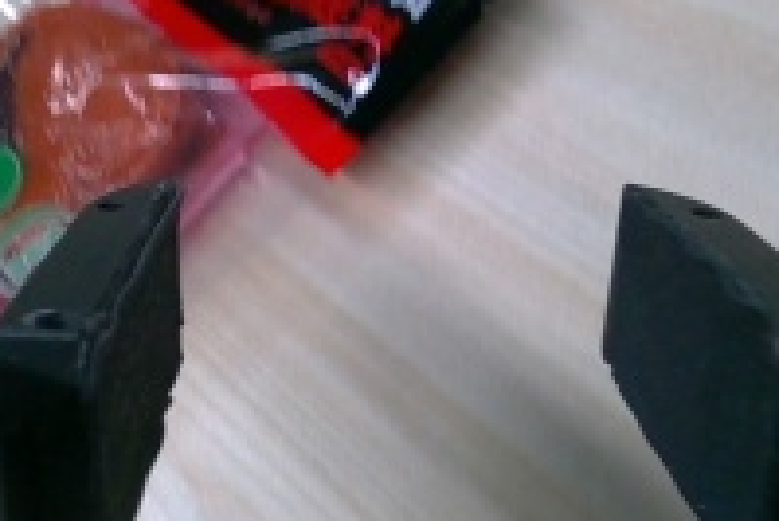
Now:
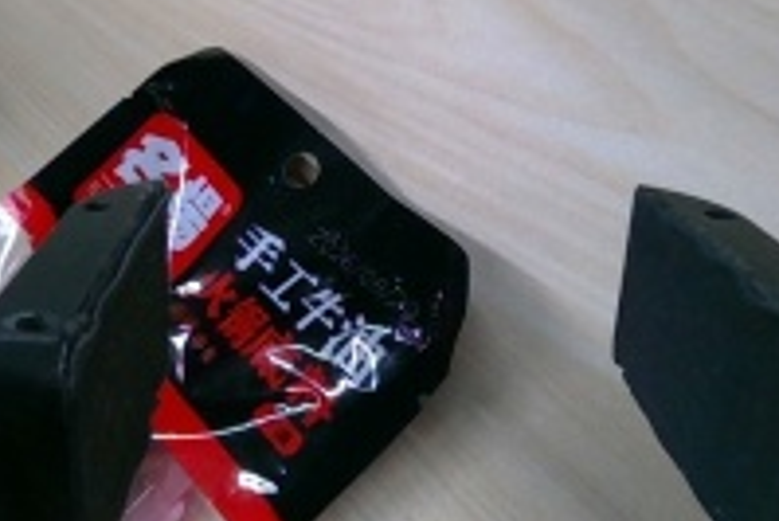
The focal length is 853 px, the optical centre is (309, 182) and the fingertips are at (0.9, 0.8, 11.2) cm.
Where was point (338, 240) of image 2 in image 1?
out of view
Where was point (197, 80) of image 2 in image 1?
out of view
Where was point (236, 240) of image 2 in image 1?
out of view
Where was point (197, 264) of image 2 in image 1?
out of view
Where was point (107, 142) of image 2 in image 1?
out of view
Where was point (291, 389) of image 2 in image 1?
[350, 28]
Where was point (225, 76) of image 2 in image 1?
out of view
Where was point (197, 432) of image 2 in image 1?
[262, 64]
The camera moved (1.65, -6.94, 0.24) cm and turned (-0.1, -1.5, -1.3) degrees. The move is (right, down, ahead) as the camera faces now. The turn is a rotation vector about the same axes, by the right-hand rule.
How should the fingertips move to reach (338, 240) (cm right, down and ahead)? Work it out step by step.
Same point in image 1: out of view, so can't triangulate
Depth by eye ≈ 17.5 cm
Right of the camera = (x − centre x) × depth / focal length = (338 − 309) × 17.5 / 853 = 0.6 cm
Down from the camera = (y − centre y) × depth / focal length = (240 − 182) × 17.5 / 853 = 1.2 cm
Offset = (right, down, depth) − fingertips = (0.6, 1.2, 17.5) − (0.9, 0.8, 11.2) = (-0.3, 0.4, 6.3) cm
Between the fingers? no
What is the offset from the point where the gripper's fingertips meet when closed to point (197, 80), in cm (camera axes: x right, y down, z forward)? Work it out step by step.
Same point in image 1: out of view, so can't triangulate
Depth by eye ≈ 21.1 cm
Right of the camera = (x − centre x) × depth / focal length = (197 − 309) × 21.1 / 853 = -2.8 cm
Down from the camera = (y − centre y) × depth / focal length = (80 − 182) × 21.1 / 853 = -2.5 cm
Offset = (right, down, depth) − fingertips = (-2.8, -2.5, 21.1) − (0.9, 0.8, 11.2) = (-3.7, -3.3, 9.9) cm
Between the fingers? no
